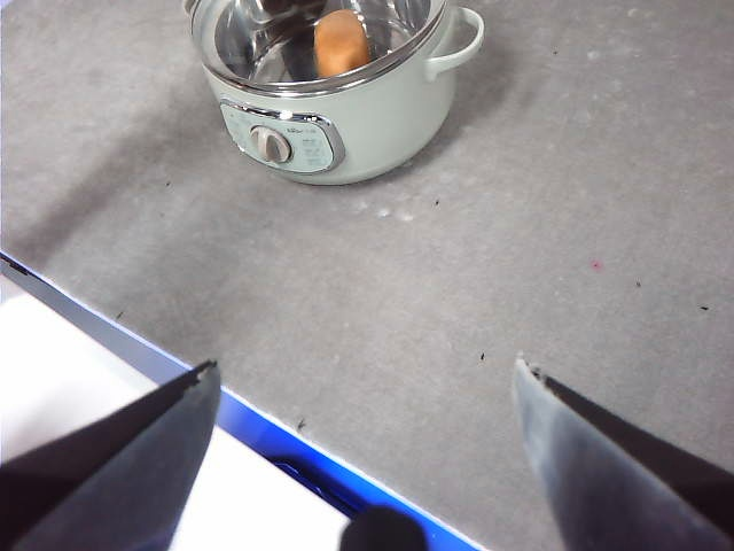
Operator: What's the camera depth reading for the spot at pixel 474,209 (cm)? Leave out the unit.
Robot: 50.4
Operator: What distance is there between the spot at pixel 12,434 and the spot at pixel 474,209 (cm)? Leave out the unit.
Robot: 46.9
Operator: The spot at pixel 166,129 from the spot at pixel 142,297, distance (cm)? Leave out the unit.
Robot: 22.2
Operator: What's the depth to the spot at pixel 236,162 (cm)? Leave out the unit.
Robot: 57.5
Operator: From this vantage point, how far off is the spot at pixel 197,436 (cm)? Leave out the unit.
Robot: 11.3
